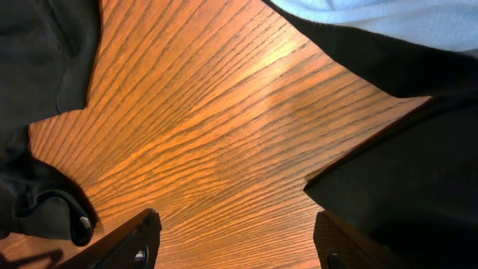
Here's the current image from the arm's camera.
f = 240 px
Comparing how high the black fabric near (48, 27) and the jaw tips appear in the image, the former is higher.
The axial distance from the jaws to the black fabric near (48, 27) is 16.8 cm.
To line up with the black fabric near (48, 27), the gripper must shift left.
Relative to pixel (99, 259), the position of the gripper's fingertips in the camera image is higher.
